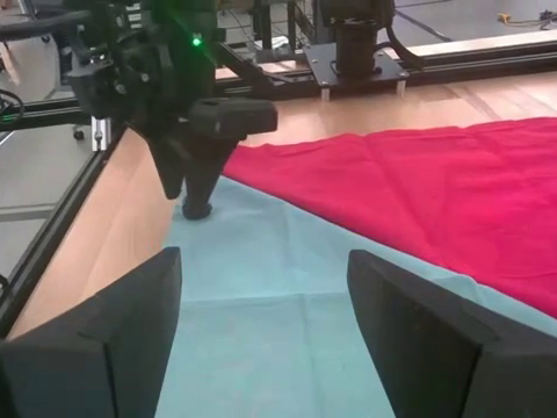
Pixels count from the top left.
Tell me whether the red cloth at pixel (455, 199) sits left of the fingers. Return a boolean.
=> false
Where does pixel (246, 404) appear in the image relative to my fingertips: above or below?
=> below
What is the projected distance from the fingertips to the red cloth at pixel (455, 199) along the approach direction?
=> 8.6 inches
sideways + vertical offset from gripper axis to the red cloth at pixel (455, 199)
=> 7.3 inches to the right, then 2.1 inches down
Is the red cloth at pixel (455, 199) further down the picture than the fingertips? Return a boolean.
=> false
